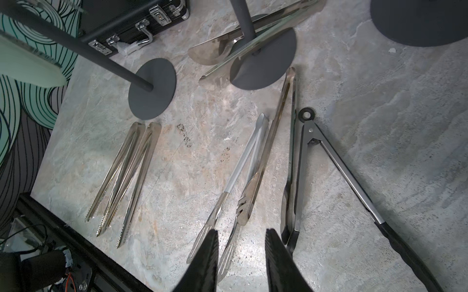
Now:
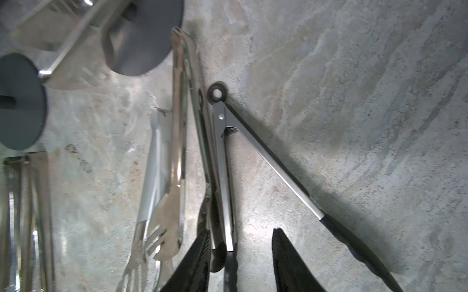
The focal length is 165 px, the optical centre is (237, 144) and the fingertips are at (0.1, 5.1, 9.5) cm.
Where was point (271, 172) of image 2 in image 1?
[338, 181]
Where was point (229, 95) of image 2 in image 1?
[316, 118]
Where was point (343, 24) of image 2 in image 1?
[416, 89]
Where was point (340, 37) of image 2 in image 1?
[413, 98]
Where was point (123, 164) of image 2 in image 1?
[217, 147]
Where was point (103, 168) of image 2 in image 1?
[200, 147]
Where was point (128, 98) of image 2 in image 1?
[235, 103]
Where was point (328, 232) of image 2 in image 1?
[382, 242]
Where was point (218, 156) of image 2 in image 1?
[298, 158]
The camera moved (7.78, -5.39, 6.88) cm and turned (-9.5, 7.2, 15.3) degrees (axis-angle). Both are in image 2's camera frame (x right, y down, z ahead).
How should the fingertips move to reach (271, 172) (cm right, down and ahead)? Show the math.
In image 1: (338, 181)
Lens distortion: small
Without the rotation = (338, 181) rotated by (9.5, -7.2, -15.3) degrees = (313, 129)
Disparity in y = 129 - 172 = -43 px
Pixels from centre = 129 - 144 = -15 px
Depth = (focal length * move down - pixels from centre * move ahead) / disparity = (165 * (-5.39) - (-15) * 6.88) / (-43) = (-889.35 - (-103.2)) / (-43) = -786.15 / (-43) = 18.3 cm
Right of the camera ≈ 3.7 cm
Down from the camera ≈ 2.9 cm
From the fingertips = (right, down, depth) - fingertips = (3.7, 2.9, 18.3) - (0.1, 5.1, 9.5) = (3.6, -2.2, 8.8) cm
Would closing now pinch that exact spot? no
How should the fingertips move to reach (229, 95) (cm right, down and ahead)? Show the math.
In image 1: (316, 118)
Lens distortion: small
Without the rotation = (316, 118) rotated by (9.5, -7.2, -15.3) degrees = (282, 74)
Disparity in x = 282 - 229 = 53 px
Pixels from centre = 282 - 237 = 45 px
Depth = (focal length * move right - pixels from centre * move ahead) / disparity = (165 * 7.78 - 45 * 6.88) / 53 = (1283.7 - 309.6) / 53 = 974.1 / 53 = 18.4 cm
Right of the camera ≈ -0.9 cm
Down from the camera ≈ -5.1 cm
From the fingertips = (right, down, depth) - fingertips = (-0.9, -5.1, 18.4) - (0.1, 5.1, 9.5) = (-1.0, -10.2, 8.9) cm
Would closing now pinch that exact spot? no
